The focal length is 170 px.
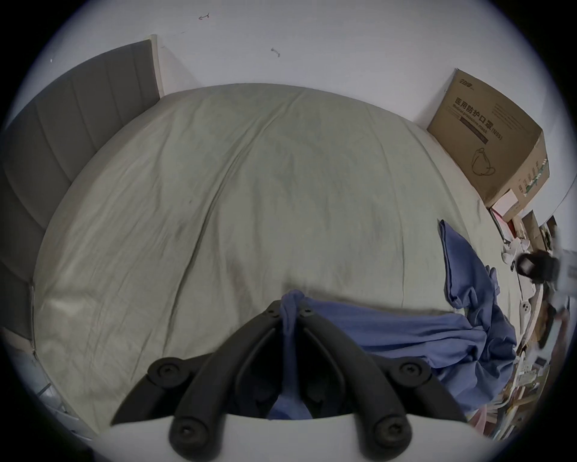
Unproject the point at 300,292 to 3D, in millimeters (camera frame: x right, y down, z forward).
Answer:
(12, 58, 156)

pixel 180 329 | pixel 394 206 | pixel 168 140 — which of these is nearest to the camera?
pixel 180 329

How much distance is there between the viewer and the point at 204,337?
0.410 ft

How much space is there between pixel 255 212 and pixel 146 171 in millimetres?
227

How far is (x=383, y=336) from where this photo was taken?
0.144 meters

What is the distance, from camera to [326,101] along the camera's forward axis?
0.493 m

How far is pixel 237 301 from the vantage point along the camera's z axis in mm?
147

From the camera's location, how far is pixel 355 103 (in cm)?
55.6

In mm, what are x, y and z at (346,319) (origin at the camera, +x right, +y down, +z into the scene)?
(57, 86, 147)

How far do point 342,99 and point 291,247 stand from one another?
2.369 ft

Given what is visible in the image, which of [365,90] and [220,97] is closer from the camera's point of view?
[220,97]

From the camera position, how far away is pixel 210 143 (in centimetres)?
26.9

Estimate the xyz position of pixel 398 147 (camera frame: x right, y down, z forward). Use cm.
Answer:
(30.5, -23.5, 37.5)

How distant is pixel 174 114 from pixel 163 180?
0.339 metres

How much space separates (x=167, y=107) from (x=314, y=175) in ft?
2.020

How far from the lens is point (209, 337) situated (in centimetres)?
12.6

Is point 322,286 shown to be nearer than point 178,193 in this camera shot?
Yes

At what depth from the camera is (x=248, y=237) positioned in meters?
0.183

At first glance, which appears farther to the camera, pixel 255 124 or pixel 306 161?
pixel 255 124

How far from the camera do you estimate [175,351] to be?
112 mm

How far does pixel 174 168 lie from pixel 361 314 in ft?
1.080

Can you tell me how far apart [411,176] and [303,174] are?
0.854 ft

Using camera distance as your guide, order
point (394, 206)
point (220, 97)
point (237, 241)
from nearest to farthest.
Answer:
point (237, 241), point (394, 206), point (220, 97)
